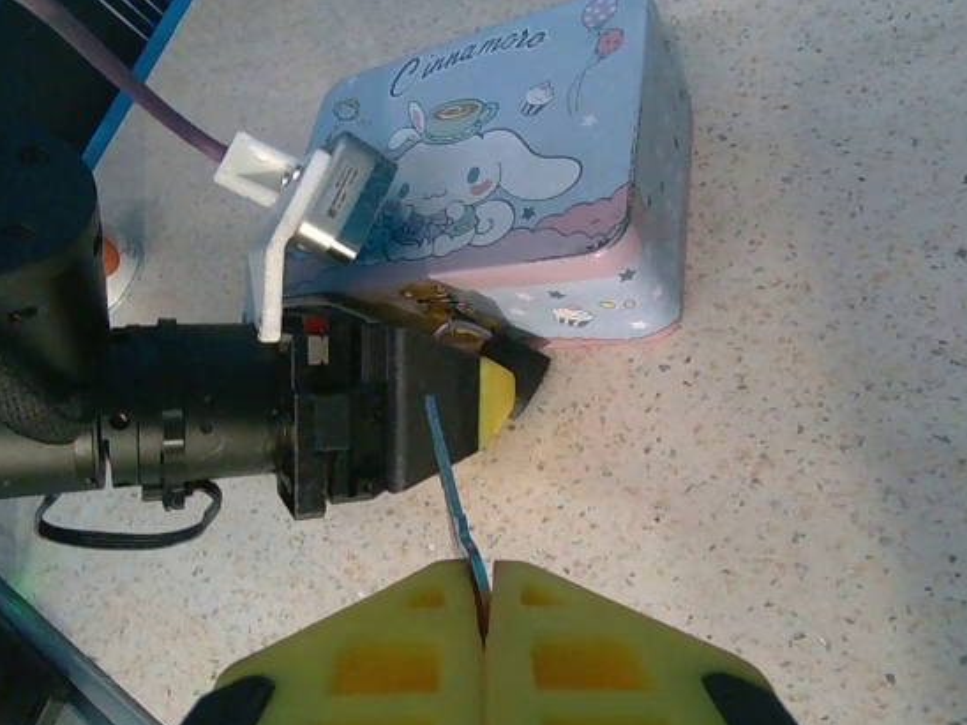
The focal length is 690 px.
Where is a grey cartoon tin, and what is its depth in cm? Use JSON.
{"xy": [537, 133], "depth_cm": 26.6}
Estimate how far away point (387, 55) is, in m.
0.484
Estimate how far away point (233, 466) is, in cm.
23.4
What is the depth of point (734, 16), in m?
0.337
